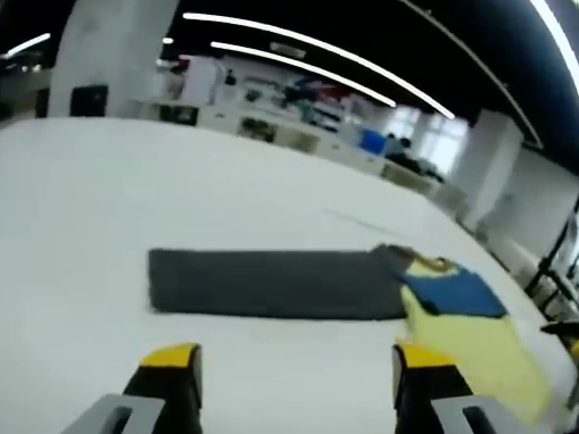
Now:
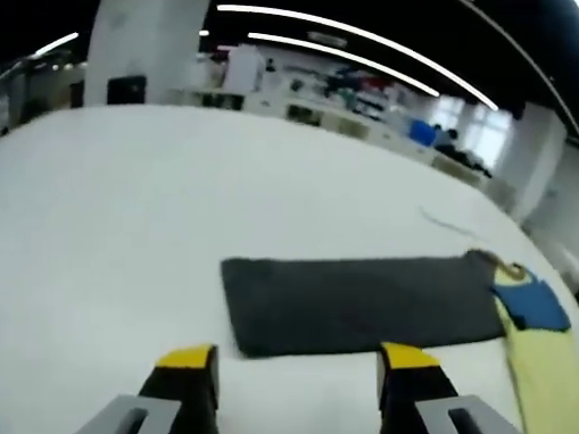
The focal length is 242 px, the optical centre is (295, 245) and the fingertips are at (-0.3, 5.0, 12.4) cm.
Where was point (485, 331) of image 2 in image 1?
[382, 311]
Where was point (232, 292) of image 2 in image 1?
[154, 274]
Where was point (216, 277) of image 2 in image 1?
[143, 266]
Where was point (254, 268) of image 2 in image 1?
[172, 256]
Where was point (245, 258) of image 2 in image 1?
[166, 248]
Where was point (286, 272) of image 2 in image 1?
[200, 259]
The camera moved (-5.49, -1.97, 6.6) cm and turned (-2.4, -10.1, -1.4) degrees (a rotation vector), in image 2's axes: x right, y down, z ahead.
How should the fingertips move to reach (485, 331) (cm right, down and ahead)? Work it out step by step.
Match in image 1: (382, 311)
Lens distortion: too large to triangulate
Depth ≈ 19.3 cm
Right of the camera ≈ 20.9 cm
Down from the camera ≈ 9.5 cm
Offset = (right, down, depth) − fingertips = (20.9, 9.5, 19.3) − (-0.3, 5.0, 12.4) = (21.2, 4.5, 6.9) cm
Between the fingers? no
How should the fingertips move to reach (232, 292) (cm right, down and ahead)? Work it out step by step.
Match in image 1: (154, 274)
Lens distortion: too large to triangulate
Depth ≈ 17.3 cm
Right of the camera ≈ -4.7 cm
Down from the camera ≈ 3.5 cm
Offset = (right, down, depth) − fingertips = (-4.7, 3.5, 17.3) − (-0.3, 5.0, 12.4) = (-4.4, -1.5, 4.9) cm
Between the fingers? no
